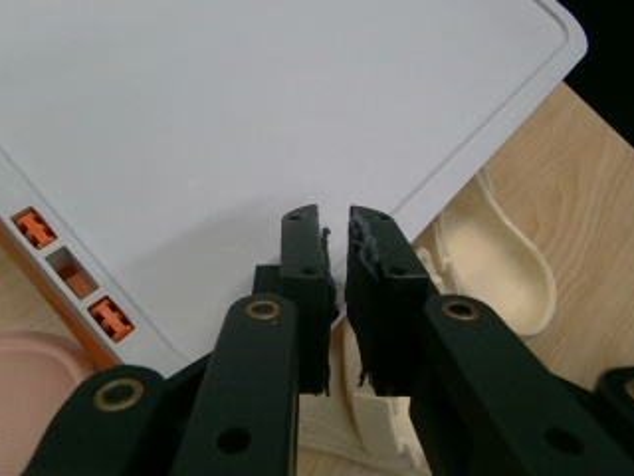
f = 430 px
When the point at <434, 340> and the point at <331, 70> are compared by distance to the camera, the closer is the point at <434, 340>.
Of the point at <147, 163> and the point at <327, 78>, the camera is closer to the point at <147, 163>.
How much farther the point at <569, 199> is than the point at <78, 266> from the camera: 13.6 in.
Relative to the camera, the point at <274, 46> sits at a depth of 5.5 in.
